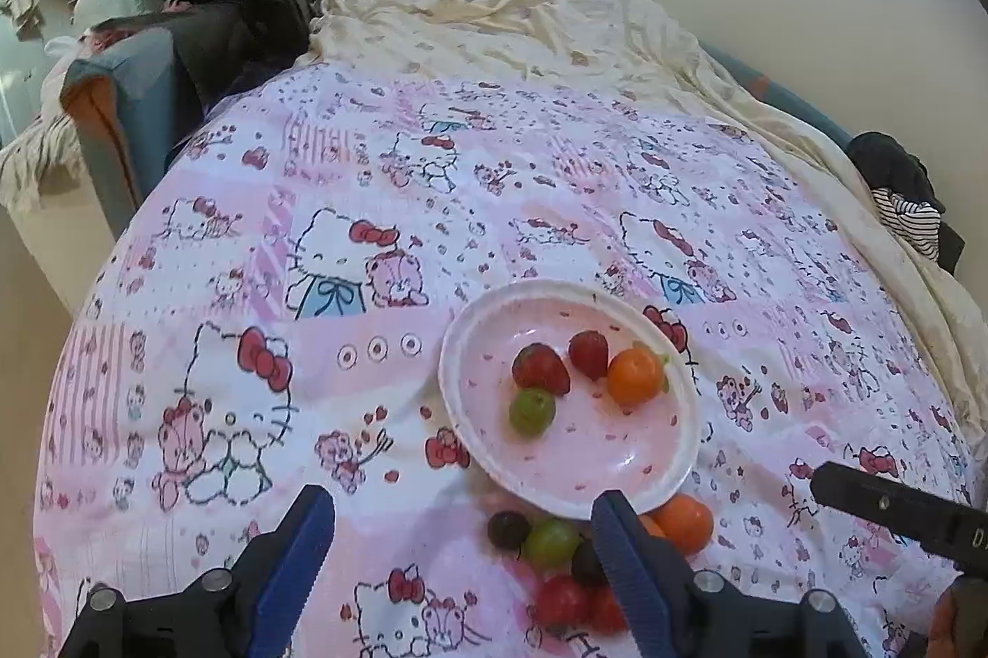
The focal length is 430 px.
Which of the cream sheet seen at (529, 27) or the pink plate is the shorter distance from the camera? Answer: the pink plate
I'd like the distance from the camera to the bedspread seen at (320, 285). (in inches) Answer: about 12.2 inches
What distance is the orange from the camera at? (in inches) Answer: about 11.6 inches
I'm about to grab the green grape. How wide is it? (in inches) Answer: about 1.1 inches
